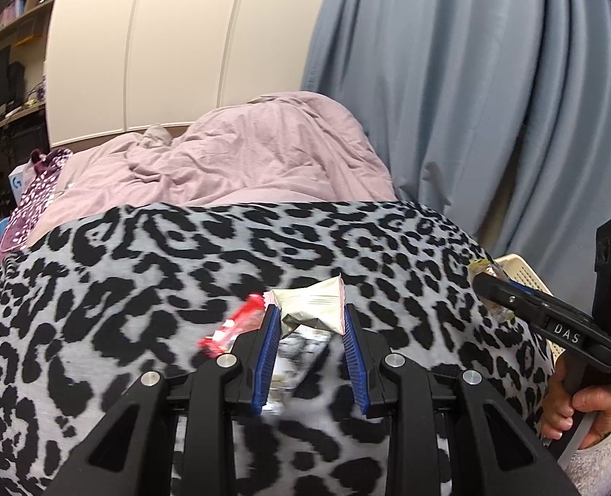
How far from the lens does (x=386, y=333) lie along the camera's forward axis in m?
0.217

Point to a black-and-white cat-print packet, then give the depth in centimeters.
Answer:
[296,355], 17.4 centimeters

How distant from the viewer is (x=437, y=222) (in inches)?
15.51

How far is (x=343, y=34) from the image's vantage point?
2.854 ft

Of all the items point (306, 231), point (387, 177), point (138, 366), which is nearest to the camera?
point (138, 366)

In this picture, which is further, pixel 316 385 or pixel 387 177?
pixel 387 177

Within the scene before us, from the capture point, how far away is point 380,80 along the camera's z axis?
2.415 feet

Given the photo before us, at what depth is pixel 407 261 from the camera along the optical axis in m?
0.301

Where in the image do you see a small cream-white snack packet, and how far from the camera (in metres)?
[312, 307], 0.124 metres

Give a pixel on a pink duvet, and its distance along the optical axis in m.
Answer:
[249,154], 0.731 m

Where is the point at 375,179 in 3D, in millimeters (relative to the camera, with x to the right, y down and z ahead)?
(226, -221, 793)

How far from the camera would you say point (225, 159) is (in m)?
0.712

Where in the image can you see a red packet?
[233, 328]

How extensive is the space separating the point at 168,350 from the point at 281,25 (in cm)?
125.5

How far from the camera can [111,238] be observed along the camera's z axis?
220 mm

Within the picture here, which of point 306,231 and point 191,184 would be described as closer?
point 306,231

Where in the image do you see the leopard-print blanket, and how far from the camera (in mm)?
[144, 271], 205 mm

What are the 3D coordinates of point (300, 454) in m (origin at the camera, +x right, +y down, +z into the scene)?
(-0.004, 0.135, 0.128)

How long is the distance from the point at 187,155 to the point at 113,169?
241 millimetres

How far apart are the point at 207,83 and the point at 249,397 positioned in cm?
121.7

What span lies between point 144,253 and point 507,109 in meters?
0.670

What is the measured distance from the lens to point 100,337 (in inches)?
5.72
